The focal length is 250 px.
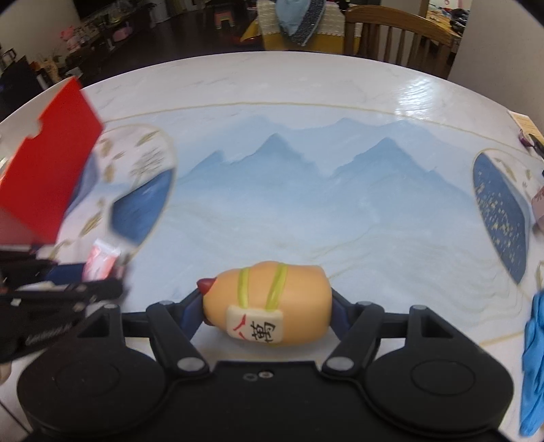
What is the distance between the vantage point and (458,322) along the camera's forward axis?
0.542ft

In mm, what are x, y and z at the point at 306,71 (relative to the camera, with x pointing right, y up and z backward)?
(61, 252, -337)

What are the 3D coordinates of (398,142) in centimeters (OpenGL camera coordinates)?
(15.6, 10.7, -25.9)

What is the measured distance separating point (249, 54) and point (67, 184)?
0.372 meters

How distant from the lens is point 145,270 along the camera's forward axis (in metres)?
0.208

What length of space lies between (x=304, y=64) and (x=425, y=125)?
21.8 cm

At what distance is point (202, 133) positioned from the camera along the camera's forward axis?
281 millimetres

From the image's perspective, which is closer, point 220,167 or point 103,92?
point 220,167

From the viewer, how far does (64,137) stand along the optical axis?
0.232 m

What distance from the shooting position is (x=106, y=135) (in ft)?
1.008

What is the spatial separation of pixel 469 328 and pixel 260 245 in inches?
8.20

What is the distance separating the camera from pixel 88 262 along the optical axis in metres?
0.178

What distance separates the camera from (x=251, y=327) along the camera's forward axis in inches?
4.40

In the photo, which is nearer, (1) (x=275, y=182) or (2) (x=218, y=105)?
(1) (x=275, y=182)

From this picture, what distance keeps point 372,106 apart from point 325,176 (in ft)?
0.497

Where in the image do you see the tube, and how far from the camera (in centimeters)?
(102,262), 17.9 centimeters

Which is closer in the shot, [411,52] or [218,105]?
[218,105]

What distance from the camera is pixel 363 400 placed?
1.74 inches

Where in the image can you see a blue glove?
(537, 360)
